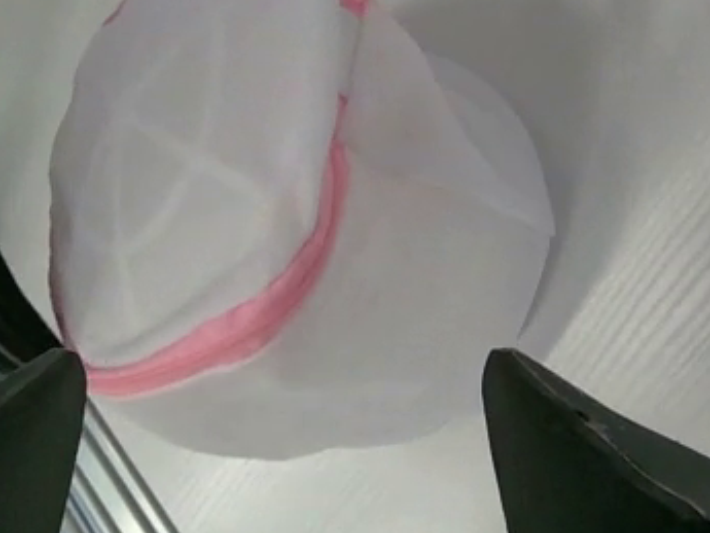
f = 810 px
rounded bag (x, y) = (303, 206)
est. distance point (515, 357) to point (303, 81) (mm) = 82
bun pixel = Not in frame.
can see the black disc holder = No.
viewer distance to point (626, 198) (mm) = 286
